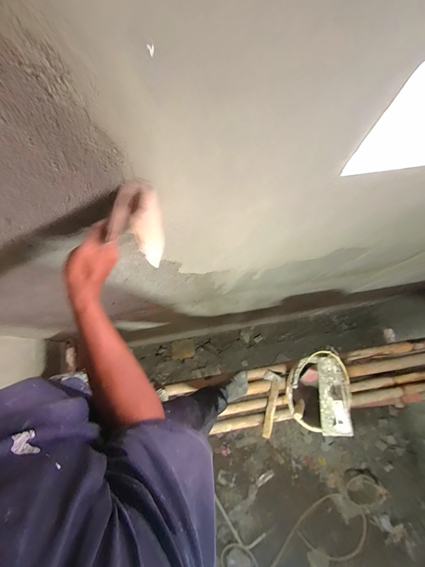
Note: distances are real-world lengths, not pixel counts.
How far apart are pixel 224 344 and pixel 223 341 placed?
0.123ft

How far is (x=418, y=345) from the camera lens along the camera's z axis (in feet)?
3.88

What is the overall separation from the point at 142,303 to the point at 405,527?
2454 millimetres

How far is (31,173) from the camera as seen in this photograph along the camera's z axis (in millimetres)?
335

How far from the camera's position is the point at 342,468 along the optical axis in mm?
2081

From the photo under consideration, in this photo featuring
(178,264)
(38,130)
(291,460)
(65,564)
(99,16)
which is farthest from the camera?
(291,460)

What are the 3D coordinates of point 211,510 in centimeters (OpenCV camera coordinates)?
(-0.1, 24.7, 28.6)

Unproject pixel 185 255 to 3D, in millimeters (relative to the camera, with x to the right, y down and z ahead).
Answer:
(-68, -71, 662)

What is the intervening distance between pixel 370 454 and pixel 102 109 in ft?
8.96

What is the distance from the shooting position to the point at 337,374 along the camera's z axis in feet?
3.35

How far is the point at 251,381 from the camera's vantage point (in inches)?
46.63

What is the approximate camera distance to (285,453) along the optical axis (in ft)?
6.97

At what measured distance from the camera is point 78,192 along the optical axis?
1.257ft

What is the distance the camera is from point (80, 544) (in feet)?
0.57

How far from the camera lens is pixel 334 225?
0.66 m

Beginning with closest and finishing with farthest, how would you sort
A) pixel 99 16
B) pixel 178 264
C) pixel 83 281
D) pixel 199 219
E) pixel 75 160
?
pixel 99 16
pixel 75 160
pixel 83 281
pixel 199 219
pixel 178 264

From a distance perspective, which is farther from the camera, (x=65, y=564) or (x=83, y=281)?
(x=83, y=281)

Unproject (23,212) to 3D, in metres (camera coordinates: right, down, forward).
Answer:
(-0.288, -0.108, 0.400)

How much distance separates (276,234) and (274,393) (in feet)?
2.58

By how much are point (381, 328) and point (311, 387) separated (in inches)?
64.29

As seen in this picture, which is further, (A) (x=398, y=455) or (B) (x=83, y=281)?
(A) (x=398, y=455)

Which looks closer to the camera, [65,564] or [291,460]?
[65,564]

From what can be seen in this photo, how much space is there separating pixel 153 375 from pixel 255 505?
4.297 feet
